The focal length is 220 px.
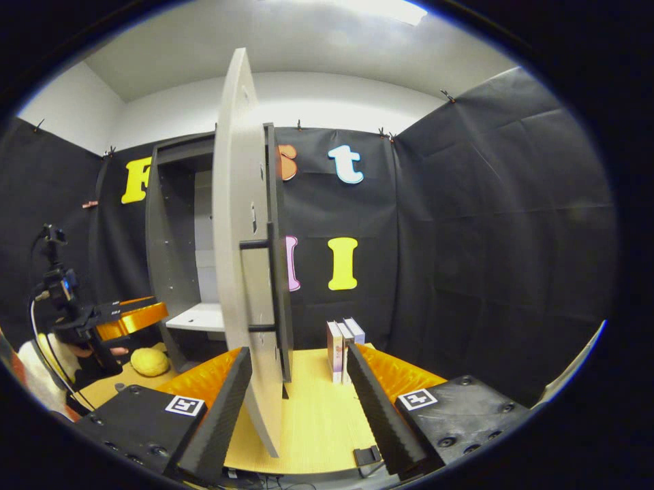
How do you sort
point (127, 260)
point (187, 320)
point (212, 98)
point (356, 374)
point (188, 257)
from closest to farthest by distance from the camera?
point (356, 374) → point (187, 320) → point (188, 257) → point (127, 260) → point (212, 98)

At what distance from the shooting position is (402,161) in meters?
1.209

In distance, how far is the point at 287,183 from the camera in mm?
1121

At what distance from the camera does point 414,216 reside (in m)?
1.153

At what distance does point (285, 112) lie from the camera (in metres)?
1.178

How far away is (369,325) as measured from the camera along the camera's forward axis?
1.226m

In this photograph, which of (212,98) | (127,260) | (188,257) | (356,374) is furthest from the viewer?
(212,98)

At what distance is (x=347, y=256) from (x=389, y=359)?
1085mm

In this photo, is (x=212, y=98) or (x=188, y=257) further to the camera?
(x=212, y=98)

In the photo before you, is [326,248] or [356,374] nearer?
[356,374]

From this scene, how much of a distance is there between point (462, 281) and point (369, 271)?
535 mm

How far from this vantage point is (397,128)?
1329 mm

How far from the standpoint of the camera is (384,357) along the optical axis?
11.4 cm

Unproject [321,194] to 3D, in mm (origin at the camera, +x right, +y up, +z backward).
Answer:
(-26, 314, -1165)

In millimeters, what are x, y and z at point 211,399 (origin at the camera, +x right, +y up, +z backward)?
(-52, -85, -69)

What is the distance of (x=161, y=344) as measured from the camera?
79.3 centimetres

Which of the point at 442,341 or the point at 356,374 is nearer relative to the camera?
the point at 356,374

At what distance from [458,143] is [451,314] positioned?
0.894 m

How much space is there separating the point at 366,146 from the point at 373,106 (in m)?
0.503

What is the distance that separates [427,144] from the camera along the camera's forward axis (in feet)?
3.197

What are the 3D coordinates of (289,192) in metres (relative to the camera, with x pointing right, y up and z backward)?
(-0.195, 0.321, -1.122)

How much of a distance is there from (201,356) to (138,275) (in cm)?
73.5

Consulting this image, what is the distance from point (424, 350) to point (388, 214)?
0.912m
